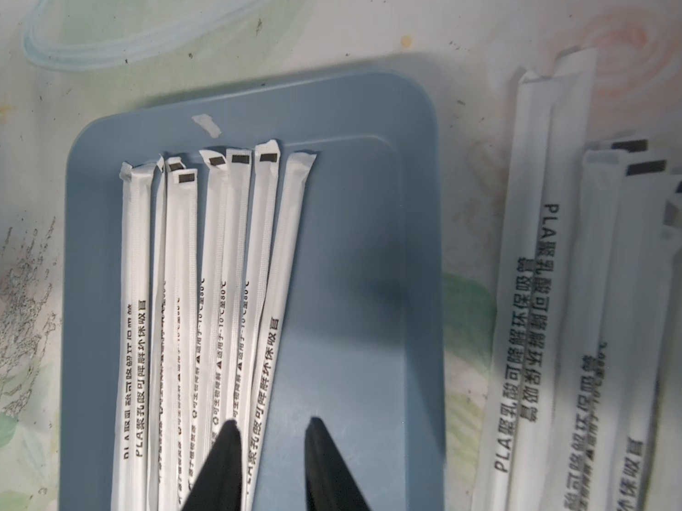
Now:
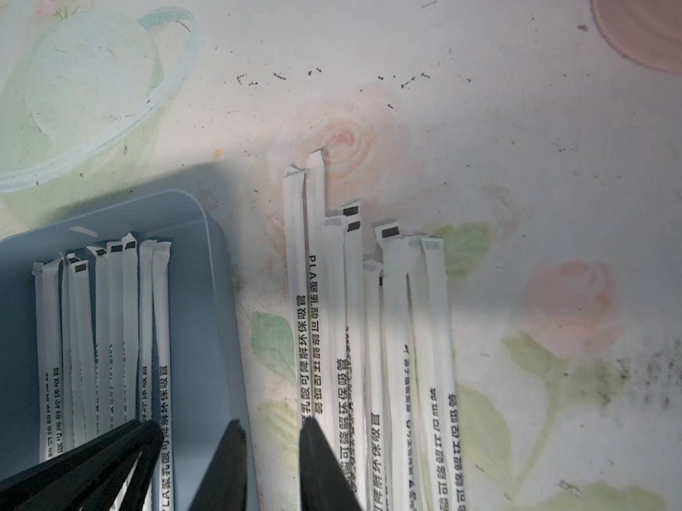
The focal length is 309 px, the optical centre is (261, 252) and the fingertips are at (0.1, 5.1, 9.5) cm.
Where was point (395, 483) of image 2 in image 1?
out of view
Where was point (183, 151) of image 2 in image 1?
[350, 35]
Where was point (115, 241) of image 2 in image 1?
[238, 148]
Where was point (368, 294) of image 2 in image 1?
[651, 271]
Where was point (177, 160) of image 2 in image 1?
[338, 46]
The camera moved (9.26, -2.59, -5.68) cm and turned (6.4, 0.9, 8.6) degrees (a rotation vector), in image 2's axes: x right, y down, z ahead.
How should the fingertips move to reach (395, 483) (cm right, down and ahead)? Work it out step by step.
Same point in image 1: out of view, so can't triangulate
Estimated depth: about 17.1 cm
Right of the camera: about 7.4 cm
Down from the camera: about 11.9 cm
Offset = (right, down, depth) - fingertips = (7.4, 11.9, 17.1) - (0.1, 5.1, 9.5) = (7.3, 6.8, 7.6) cm
Between the fingers? no
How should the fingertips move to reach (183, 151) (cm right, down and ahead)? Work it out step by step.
Same point in image 1: (350, 35)
Lens distortion: small
Without the rotation = (350, 35) rotated by (-6.4, -0.9, -8.6) degrees = (310, 74)
Disparity in x = 310 - 183 = 127 px
Pixels from centre = 310 - 261 = 49 px
Depth = (focal length * move right - pixels from centre * move ahead) / disparity = (309 * 9.26 - 49 * (-5.68)) / 127 = (2861.34 - (-278.32)) / 127 = 3139.66 / 127 = 24.7 cm
Right of the camera: about -6.2 cm
Down from the camera: about -7.5 cm
Offset = (right, down, depth) - fingertips = (-6.2, -7.5, 24.7) - (0.1, 5.1, 9.5) = (-6.3, -12.6, 15.2) cm
Between the fingers? no
